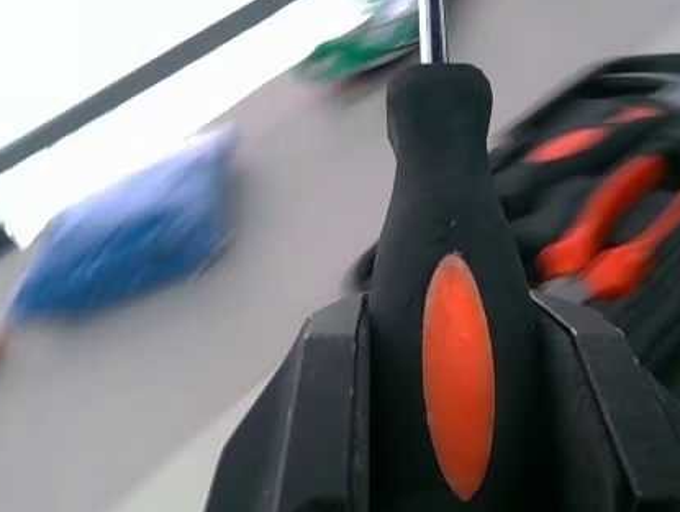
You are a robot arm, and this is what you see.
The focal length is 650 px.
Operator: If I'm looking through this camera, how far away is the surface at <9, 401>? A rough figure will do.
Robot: about 0.41m
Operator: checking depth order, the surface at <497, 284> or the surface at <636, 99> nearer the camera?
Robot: the surface at <497, 284>
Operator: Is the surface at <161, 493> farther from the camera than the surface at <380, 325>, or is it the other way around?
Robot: the surface at <161, 493>
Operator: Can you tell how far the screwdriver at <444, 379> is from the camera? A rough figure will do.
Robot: about 0.07m
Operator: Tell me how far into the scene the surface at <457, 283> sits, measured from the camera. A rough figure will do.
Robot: about 0.08m
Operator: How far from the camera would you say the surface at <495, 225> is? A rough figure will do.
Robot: about 0.09m
